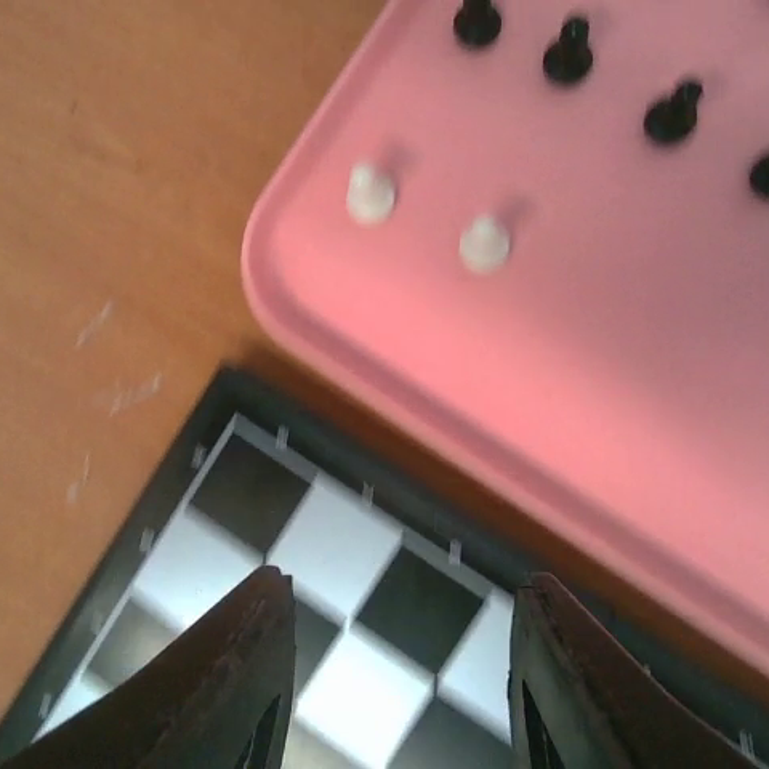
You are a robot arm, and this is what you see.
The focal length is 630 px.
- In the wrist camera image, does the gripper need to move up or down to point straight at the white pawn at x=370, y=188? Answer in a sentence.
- That's a move up.
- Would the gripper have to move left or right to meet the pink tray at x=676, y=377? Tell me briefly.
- Right, judging by the image.
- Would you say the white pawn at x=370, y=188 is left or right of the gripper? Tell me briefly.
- Left, I think.
